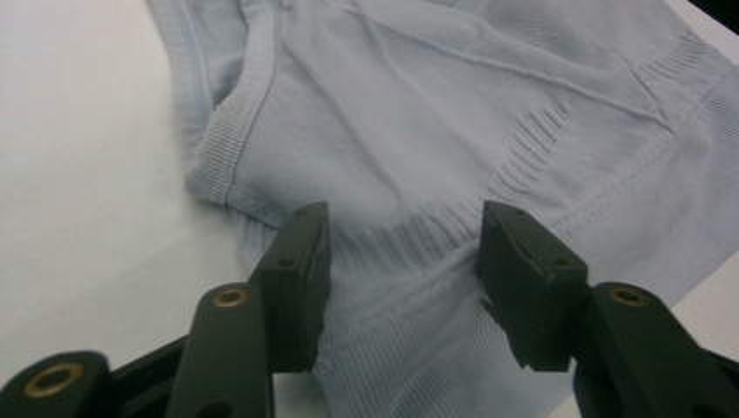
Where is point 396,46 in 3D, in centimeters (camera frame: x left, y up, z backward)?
(-1.2, 7.6, -17.6)

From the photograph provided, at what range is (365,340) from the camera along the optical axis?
0.091 metres

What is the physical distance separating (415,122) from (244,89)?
0.070 metres

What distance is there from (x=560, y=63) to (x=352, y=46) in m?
0.110

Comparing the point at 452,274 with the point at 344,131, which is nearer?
the point at 452,274

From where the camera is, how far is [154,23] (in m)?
0.171

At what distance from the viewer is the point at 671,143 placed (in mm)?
187

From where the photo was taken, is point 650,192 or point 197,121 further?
point 650,192

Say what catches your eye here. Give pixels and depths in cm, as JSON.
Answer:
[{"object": "ribbed fabric", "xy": [452, 131], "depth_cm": 16.2}]

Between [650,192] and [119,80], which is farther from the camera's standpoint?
[650,192]

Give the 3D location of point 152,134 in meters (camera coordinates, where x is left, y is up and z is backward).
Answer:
(0.082, 0.028, -0.142)

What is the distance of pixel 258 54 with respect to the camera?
13.9cm

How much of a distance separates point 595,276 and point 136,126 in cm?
18.5

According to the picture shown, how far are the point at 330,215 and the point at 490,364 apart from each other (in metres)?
0.060

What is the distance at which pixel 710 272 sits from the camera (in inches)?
6.82

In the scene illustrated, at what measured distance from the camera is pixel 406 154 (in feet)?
0.459

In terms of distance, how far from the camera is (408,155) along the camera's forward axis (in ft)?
0.459

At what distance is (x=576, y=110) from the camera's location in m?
0.187
